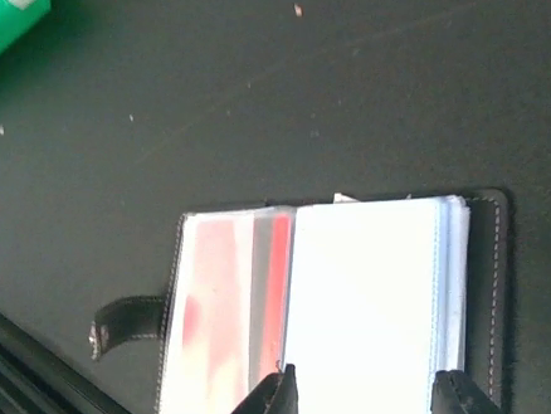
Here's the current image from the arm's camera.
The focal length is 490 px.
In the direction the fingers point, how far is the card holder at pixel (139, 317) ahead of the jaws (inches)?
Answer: About 4.3 inches
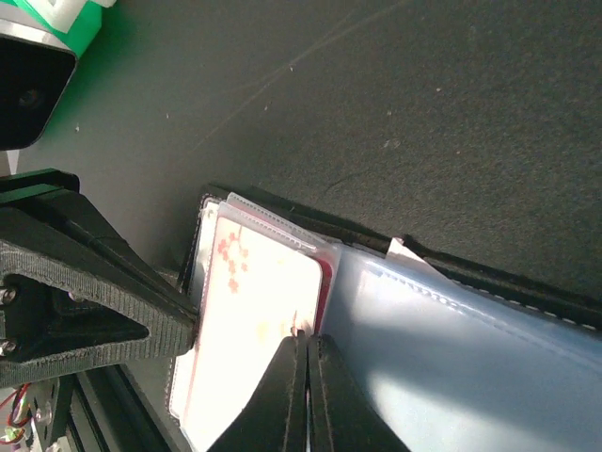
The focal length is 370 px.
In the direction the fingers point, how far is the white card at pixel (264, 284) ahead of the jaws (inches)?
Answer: About 0.8 inches
